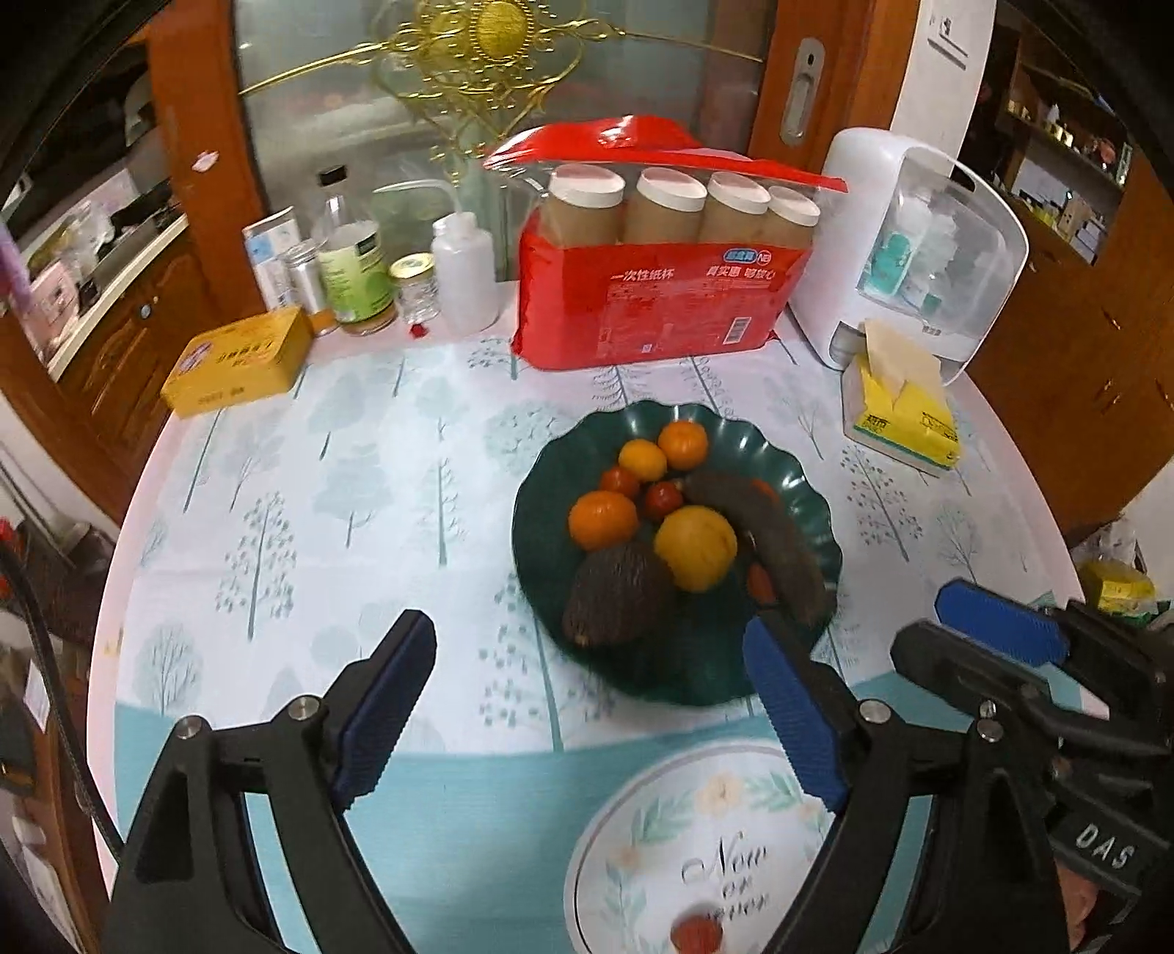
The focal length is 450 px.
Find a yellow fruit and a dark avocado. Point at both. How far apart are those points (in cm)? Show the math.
Yellow fruit: pixel (695, 541), depth ≈ 26.9 cm
Dark avocado: pixel (621, 591), depth ≈ 24.7 cm
Gap across the image ≈ 5.3 cm
Depth gap = 26.9 - 24.7 = 2.2 cm
Total distance = √(gap across the image² + depth gap²) = √(5.3² + 2.2²) = 5.7 cm
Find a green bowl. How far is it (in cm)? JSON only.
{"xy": [690, 664], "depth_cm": 27.3}
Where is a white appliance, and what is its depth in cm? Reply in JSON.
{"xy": [923, 253], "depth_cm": 36.9}
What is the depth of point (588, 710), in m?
0.261
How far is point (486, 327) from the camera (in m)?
0.459
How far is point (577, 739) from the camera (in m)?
0.250
